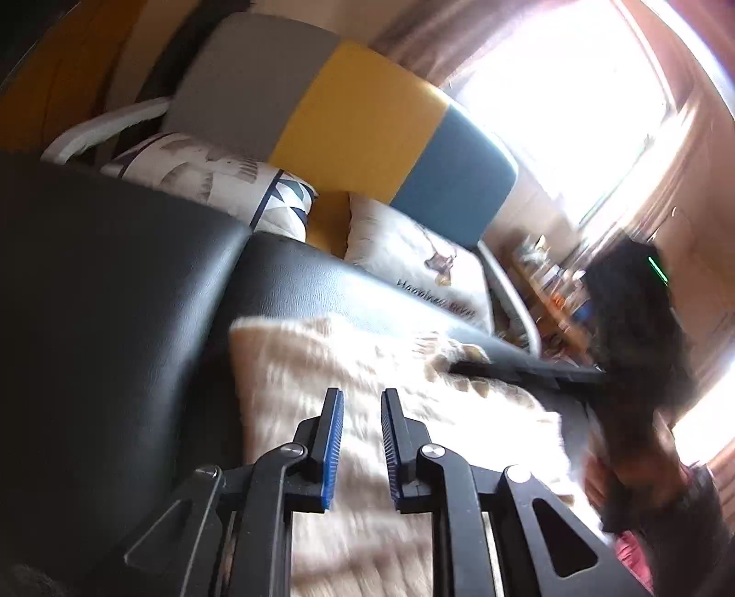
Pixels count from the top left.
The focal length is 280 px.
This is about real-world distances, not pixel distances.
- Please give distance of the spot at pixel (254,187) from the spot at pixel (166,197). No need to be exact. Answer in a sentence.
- The straight-line distance between the spot at pixel (254,187) and the spot at pixel (166,197) is 0.30m.
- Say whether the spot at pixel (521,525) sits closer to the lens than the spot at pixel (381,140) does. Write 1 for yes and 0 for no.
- 1
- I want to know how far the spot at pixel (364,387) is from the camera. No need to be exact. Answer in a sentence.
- In camera coordinates, the spot at pixel (364,387) has a depth of 0.20m.
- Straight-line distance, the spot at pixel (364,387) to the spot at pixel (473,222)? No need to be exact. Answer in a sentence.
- The segment joining the spot at pixel (364,387) and the spot at pixel (473,222) has a length of 0.90m.
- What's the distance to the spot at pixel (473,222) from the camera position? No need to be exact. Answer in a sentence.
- The photo places the spot at pixel (473,222) at a depth of 0.91m.
